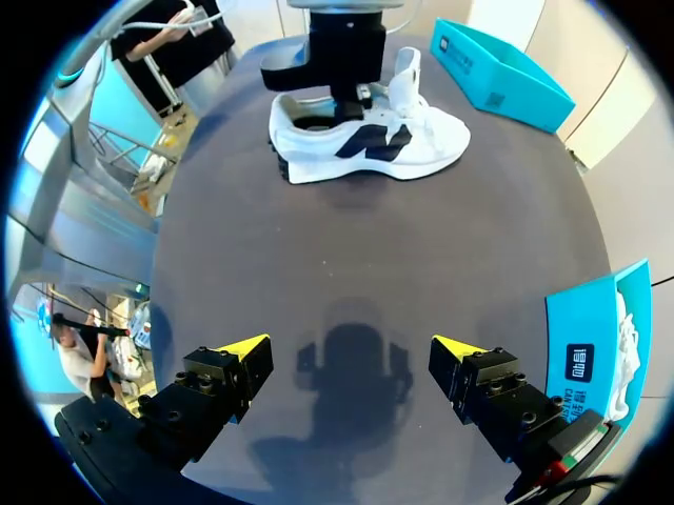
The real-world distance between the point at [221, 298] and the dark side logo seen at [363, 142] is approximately 0.269 m.
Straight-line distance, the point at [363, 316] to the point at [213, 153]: 0.393 m.
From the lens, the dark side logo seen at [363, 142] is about 0.237 m away.
